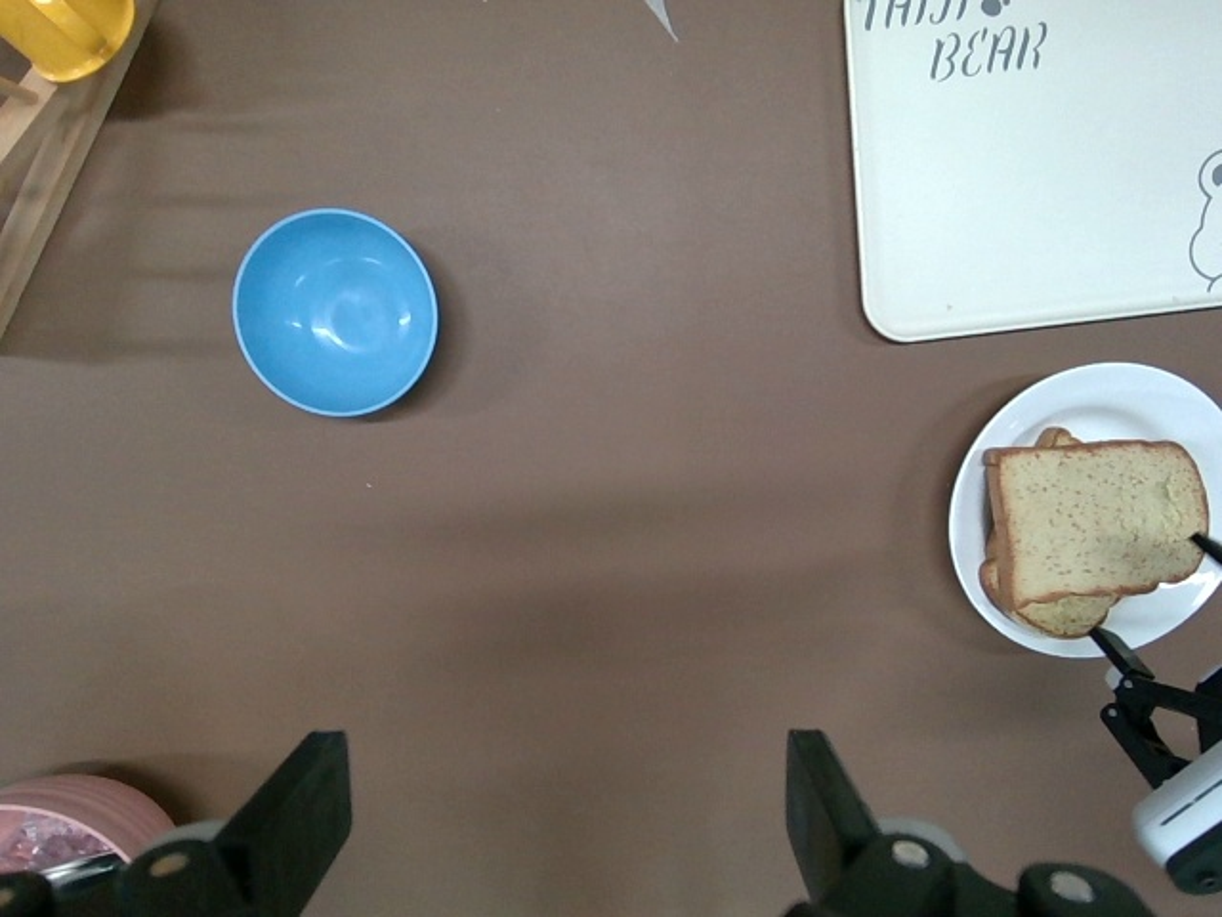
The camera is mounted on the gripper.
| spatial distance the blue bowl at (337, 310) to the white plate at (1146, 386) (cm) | 58.5 |
